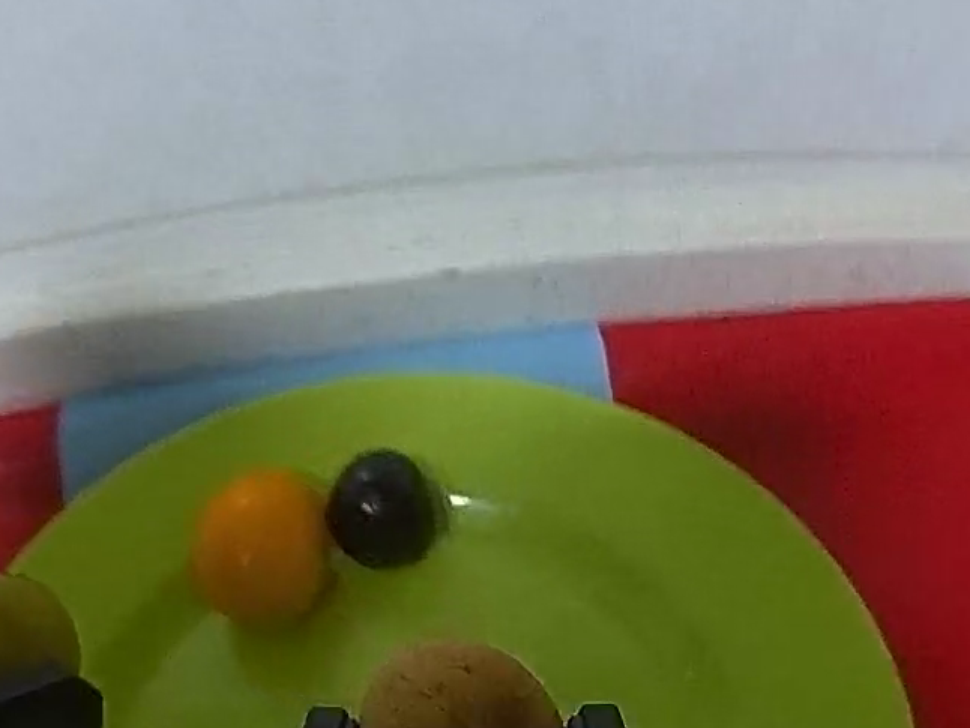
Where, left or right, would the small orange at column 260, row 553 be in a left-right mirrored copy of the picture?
right
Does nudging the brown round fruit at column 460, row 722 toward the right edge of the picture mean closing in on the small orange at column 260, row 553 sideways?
no
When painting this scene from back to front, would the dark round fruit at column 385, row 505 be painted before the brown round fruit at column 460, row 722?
yes
